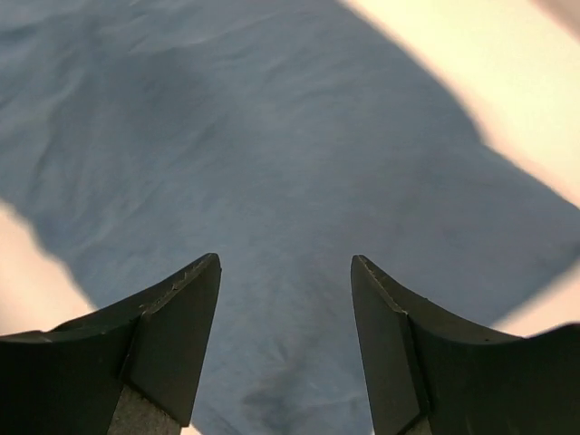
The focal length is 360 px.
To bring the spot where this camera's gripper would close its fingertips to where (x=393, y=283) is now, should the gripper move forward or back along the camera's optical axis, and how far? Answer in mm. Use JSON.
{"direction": "back", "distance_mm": 41}

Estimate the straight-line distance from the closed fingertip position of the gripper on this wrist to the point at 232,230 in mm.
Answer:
173

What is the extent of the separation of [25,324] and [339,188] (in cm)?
30.4

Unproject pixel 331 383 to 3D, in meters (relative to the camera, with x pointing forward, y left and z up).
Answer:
(0.296, -0.028, -0.141)

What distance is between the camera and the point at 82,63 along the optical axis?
0.336 meters

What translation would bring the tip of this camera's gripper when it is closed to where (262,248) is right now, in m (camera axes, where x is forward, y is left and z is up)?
(0.163, 0.025, -0.011)

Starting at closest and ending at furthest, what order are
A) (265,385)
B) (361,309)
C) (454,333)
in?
(454,333)
(361,309)
(265,385)

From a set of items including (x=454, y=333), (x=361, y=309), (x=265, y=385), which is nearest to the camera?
(x=454, y=333)

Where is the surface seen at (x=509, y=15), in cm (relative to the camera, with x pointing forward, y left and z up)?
(34.7, -20.9, 19.6)

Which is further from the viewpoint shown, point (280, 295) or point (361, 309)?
point (280, 295)

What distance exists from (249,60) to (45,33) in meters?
0.199

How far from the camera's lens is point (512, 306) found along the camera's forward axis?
32.1cm

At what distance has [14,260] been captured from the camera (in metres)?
0.316

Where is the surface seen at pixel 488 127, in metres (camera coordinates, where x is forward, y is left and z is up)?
(0.342, -0.185, 0.085)

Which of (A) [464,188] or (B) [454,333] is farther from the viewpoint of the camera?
(A) [464,188]

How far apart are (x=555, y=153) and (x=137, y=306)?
15.19 inches

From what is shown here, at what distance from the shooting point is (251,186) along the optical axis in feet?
1.051

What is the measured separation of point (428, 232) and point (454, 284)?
51 mm

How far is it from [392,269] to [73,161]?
11.97 inches

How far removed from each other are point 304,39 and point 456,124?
0.171 metres

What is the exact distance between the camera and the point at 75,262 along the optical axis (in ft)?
1.018

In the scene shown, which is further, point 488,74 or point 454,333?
point 488,74

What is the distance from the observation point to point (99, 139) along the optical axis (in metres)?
0.324

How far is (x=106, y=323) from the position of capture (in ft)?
0.244

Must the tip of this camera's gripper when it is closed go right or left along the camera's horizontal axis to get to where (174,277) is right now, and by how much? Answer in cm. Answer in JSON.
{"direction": "left", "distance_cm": 3.3}

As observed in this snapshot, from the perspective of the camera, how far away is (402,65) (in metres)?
0.359

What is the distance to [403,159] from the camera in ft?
1.097
